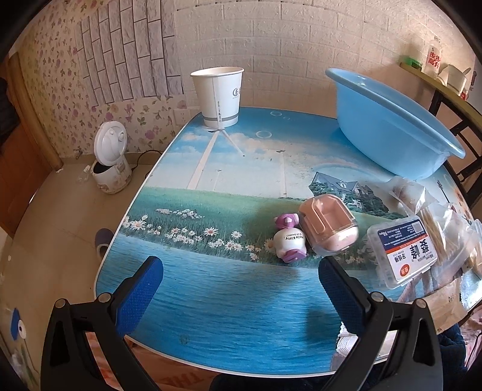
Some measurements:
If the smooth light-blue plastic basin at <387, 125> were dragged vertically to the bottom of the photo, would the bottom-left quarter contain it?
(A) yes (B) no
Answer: (B) no
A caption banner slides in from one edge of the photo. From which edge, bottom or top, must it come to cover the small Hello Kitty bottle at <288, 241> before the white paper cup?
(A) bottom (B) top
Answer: (A) bottom
